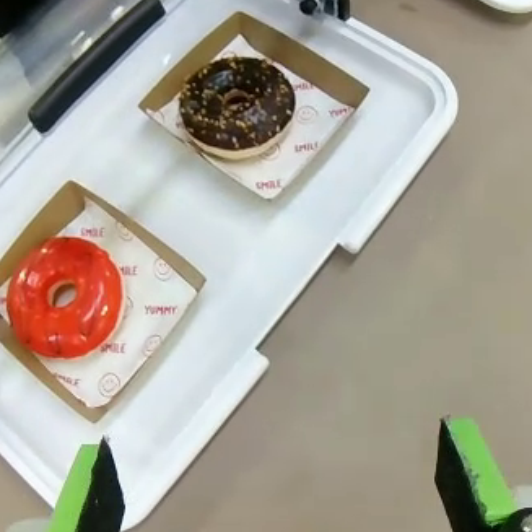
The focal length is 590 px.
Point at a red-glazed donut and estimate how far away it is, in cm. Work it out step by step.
Pixel: (74, 329)
Opposite edges: (38, 354), (93, 244)
Span in pixels = √((93 − 38)² + (354 − 244)²) = 123 px
Actual span ≈ 9.0 cm
Depth = focal length × actual span ÷ span in pixels = 590 × 9.0 ÷ 123 = 43.2 cm
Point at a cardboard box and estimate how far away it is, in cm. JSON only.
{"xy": [74, 197], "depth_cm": 45.2}
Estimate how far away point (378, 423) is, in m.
0.407
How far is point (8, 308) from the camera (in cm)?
41.3
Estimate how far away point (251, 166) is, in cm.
45.8
